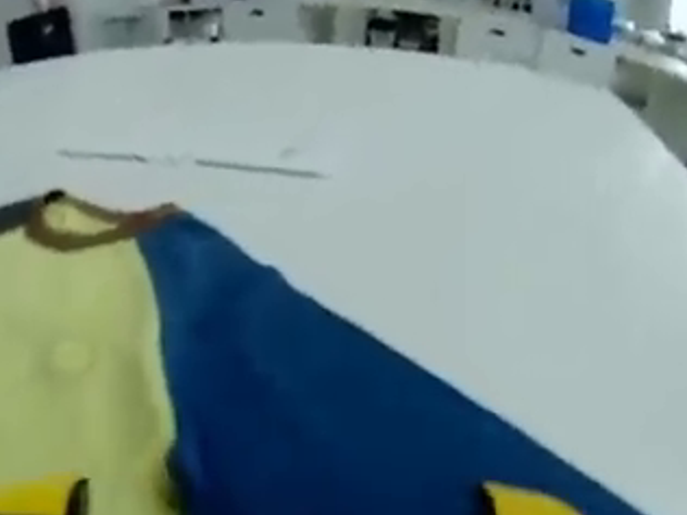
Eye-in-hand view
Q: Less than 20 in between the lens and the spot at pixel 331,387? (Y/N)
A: Y.
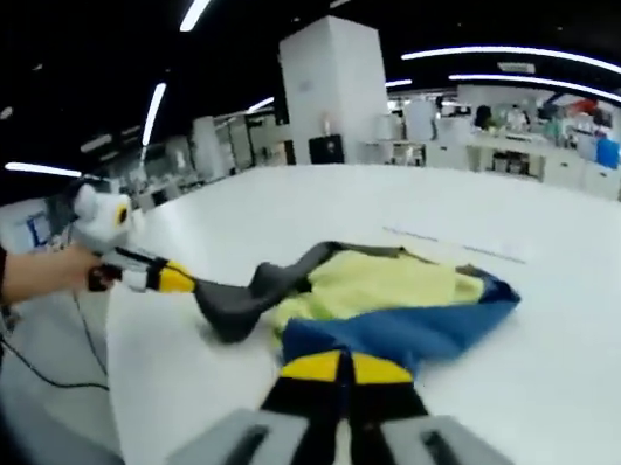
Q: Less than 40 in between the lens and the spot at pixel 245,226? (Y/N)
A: Y.
